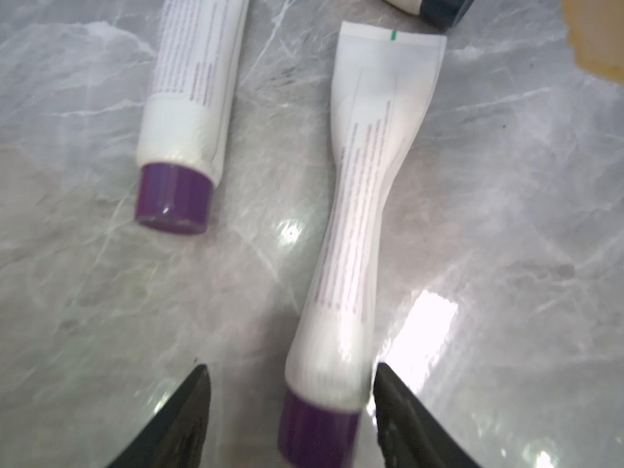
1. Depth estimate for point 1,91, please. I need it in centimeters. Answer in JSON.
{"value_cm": 12.2}
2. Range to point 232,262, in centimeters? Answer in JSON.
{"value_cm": 11.6}
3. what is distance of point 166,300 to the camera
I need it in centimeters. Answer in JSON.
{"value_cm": 11.1}
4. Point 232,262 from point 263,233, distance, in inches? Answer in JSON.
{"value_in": 0.7}
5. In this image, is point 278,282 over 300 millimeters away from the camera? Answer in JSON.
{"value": false}
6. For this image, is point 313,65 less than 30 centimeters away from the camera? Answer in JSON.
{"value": true}
